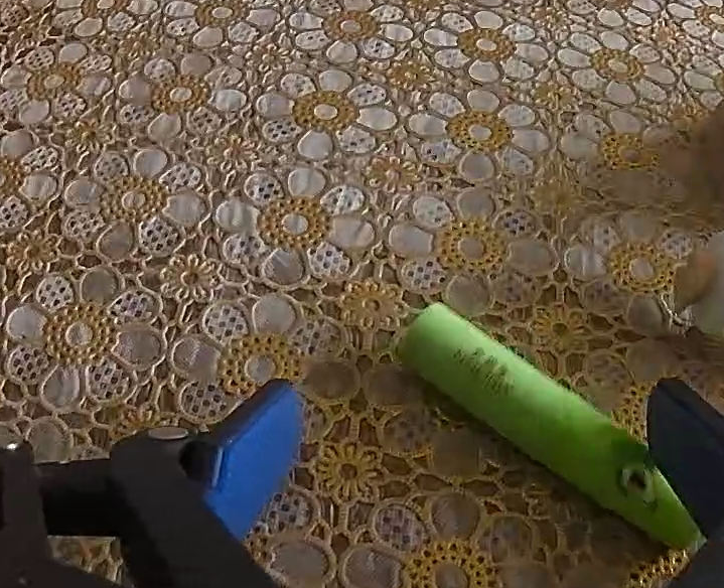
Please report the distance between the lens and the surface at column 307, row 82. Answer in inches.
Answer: 9.3
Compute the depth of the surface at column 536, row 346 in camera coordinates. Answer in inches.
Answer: 7.3
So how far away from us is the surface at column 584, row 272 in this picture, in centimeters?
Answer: 19.7
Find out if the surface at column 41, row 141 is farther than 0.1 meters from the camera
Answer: yes
